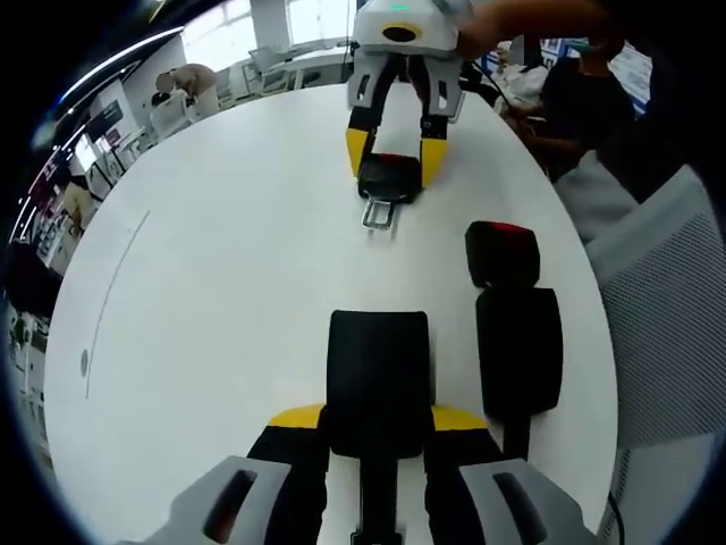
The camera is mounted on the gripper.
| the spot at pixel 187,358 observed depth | 14.5 cm |
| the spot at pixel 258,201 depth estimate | 21.6 cm |
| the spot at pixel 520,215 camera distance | 20.3 cm |
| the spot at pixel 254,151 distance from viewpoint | 26.8 cm |
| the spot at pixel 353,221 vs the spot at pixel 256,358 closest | the spot at pixel 256,358 |
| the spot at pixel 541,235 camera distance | 19.1 cm |
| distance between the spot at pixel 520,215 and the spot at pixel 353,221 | 16.7 cm |
